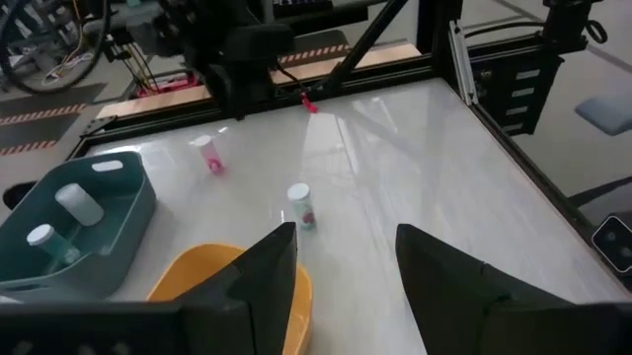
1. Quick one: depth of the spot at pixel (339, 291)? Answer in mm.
348 millimeters.
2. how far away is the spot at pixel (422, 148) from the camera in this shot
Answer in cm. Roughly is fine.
Approximately 49 centimeters.
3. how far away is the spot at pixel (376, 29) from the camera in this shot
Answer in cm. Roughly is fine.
I'd say 55 centimeters.
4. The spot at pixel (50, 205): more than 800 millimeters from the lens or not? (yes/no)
no
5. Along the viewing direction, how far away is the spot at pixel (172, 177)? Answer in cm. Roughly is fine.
Maybe 53 centimeters.
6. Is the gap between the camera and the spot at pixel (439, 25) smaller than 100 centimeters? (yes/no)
yes
